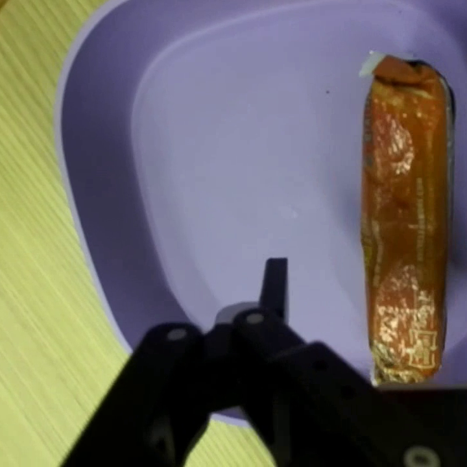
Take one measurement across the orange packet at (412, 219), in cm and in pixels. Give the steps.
True span ≈ 3.0 cm
Edges: (361, 219), (449, 219)
Apparent span = 449 − 361 = 88 px
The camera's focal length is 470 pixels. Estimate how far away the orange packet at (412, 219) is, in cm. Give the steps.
Distance = focal length × true span / apparent span = 470 × 3.0 / 88 = 16.0 cm
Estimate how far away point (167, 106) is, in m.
0.205
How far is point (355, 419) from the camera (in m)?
0.076
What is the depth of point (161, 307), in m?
0.230
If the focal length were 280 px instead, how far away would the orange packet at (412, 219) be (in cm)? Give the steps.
Distance = focal length × true span / apparent span = 280 × 3.0 / 88 = 9.5 cm
